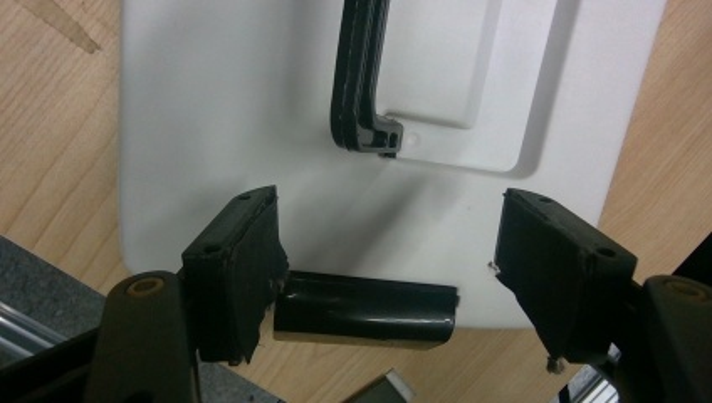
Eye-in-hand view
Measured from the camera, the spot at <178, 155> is 12.1 centimetres away.
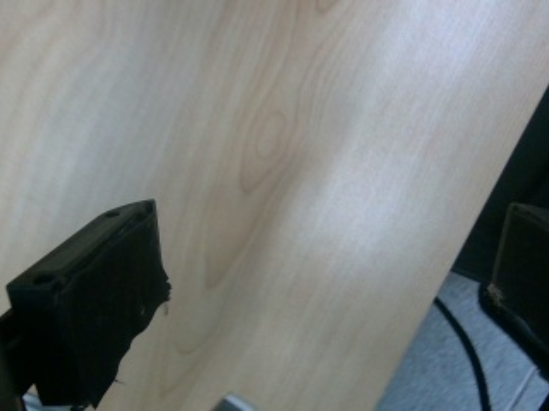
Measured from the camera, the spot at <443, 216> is 20.0 centimetres away.
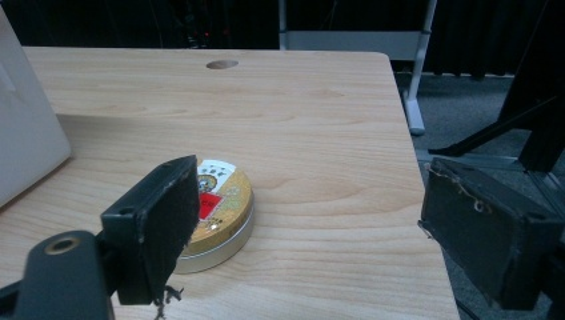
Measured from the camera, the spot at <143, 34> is 183.2 centimetres away.
